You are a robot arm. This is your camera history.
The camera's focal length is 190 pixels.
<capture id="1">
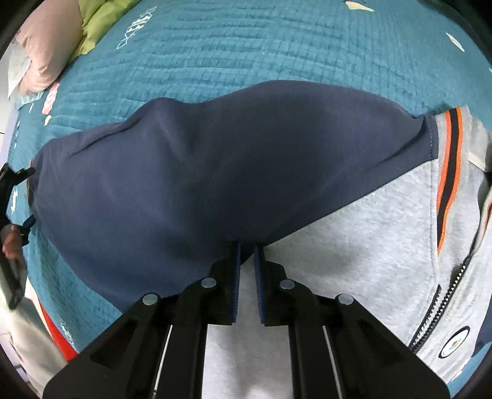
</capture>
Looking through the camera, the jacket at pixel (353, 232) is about 93 millimeters away.
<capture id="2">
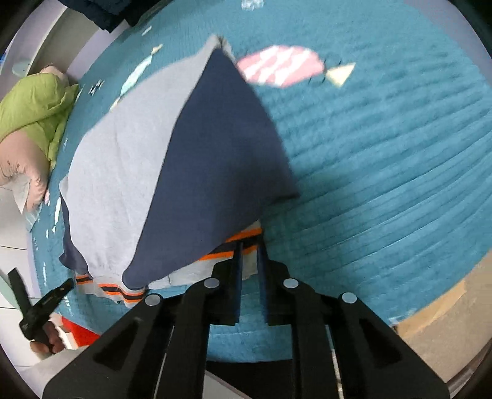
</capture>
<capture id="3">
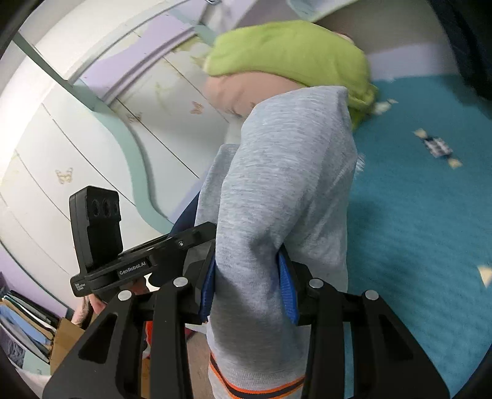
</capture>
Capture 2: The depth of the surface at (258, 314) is 141 millimeters.
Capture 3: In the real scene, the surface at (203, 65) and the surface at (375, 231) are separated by 1317 millimeters, point to point.
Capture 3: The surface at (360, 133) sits 502 millimeters from the camera.
